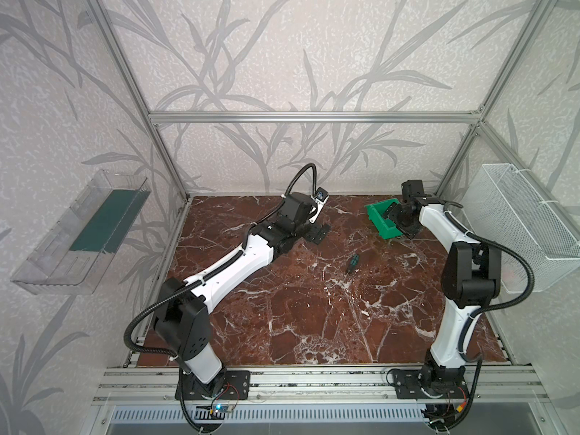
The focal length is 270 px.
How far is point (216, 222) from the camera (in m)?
1.14
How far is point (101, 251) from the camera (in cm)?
59.9
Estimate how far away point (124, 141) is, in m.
0.87
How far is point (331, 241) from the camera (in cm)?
106.9
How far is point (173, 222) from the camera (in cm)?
119.6
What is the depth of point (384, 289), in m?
0.94
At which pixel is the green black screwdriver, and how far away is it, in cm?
(355, 260), 99.7 cm
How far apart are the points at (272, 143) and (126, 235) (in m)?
0.62
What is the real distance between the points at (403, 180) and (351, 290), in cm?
60.1
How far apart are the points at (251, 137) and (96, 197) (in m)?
0.55
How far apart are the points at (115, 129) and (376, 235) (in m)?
0.99
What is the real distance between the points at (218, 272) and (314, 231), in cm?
32.2
